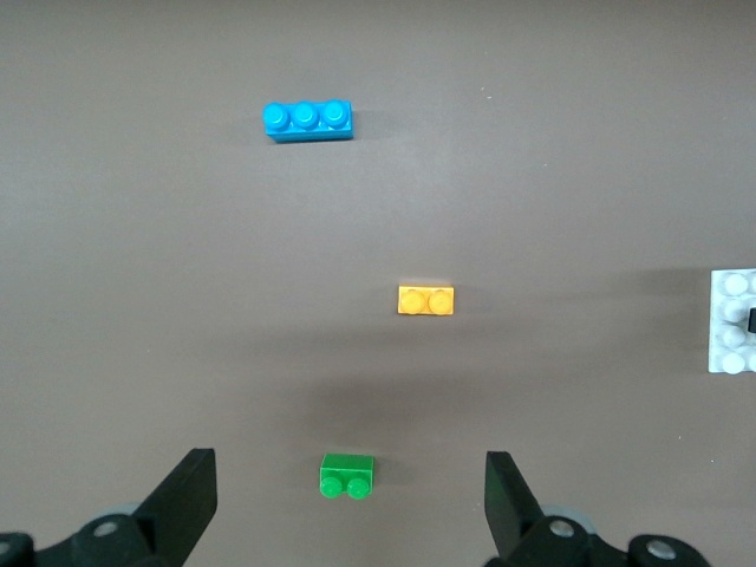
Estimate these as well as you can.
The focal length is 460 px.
How far are the fingers' ends from the blue three-stud brick at x=305, y=121?
A) 82 cm
B) 58 cm
C) 41 cm
C) 41 cm
Looking down from my wrist, is the green two-stud brick at x=345, y=473 off to my left?
A) No
B) Yes
B) Yes
How far must the end effector travel sideways and vertically to aim directly at the yellow block?
A) left 5 cm, up 2 cm
B) right 5 cm, up 2 cm
B) right 5 cm, up 2 cm
In the wrist-mounted camera's frame, is an up or a down shift needed to point at the green two-stud brick at x=345, y=473?
A) down
B) up
A) down
